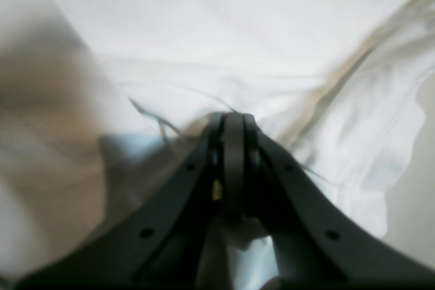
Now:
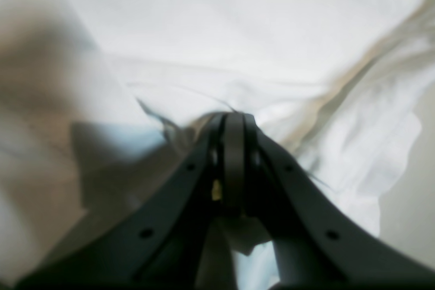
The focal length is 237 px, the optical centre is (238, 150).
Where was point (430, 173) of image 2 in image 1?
[431, 159]
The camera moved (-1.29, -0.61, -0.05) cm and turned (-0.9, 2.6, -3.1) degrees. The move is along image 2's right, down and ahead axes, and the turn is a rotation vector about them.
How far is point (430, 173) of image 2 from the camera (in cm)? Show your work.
Match in image 1: (431, 159)
Lens distortion: small
Corrected for the turn = (431, 159) rotated by (0.9, -2.6, 3.1) degrees = (413, 165)
Shift in x = 413 − 430 = -17 px
Pixels from centre = 413 − 238 = 175 px
Depth = (focal length × move right − pixels from centre × move ahead) ÷ shift = (237 × (-1.29) − 175 × (-0.05)) ÷ (-17) = (-305.73 − (-8.75)) ÷ (-17) = -296.98 ÷ (-17) = 17.5 cm
